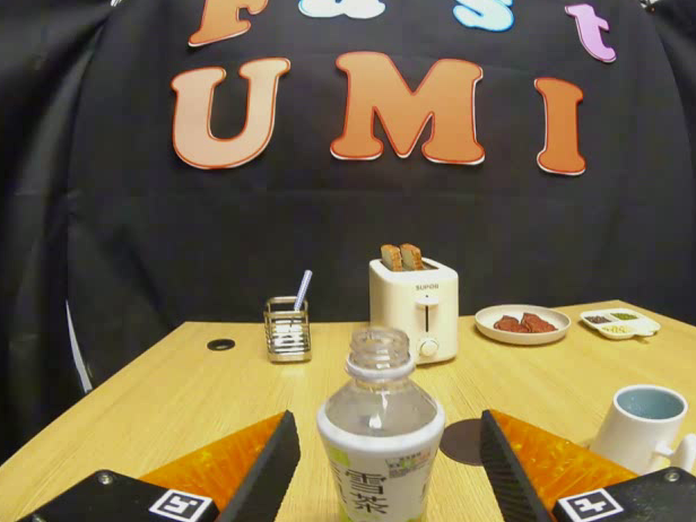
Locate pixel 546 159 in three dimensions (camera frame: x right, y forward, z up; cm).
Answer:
(47.7, 78.2, 29.0)

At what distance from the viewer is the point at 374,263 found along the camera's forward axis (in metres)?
0.663

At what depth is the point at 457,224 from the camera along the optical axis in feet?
2.592

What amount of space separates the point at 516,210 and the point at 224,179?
676 mm

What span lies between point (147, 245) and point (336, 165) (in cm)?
50.1

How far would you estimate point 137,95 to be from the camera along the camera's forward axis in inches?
29.48

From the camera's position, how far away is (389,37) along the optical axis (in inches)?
28.86

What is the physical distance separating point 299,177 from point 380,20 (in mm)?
505

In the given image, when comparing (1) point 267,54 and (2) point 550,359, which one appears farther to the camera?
(1) point 267,54

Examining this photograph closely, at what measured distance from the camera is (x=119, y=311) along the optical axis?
81.7cm

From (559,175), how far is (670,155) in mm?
514

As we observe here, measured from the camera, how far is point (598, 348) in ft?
1.703

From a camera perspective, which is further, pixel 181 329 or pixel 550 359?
pixel 181 329

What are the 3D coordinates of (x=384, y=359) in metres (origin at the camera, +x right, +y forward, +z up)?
(0.015, 0.156, -0.050)

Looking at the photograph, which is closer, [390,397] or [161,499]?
[161,499]

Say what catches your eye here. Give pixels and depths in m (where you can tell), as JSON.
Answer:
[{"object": "wooden table", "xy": [203, 386], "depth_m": 0.459}, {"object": "white toaster", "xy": [415, 310], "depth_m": 0.524}, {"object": "small white tray", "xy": [619, 324], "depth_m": 0.583}, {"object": "wire holder", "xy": [287, 330]}, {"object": "dark round coaster", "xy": [463, 440], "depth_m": 0.321}, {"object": "white cup", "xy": [644, 428], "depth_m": 0.192}]

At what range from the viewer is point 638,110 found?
781 mm

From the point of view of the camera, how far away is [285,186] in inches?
30.61
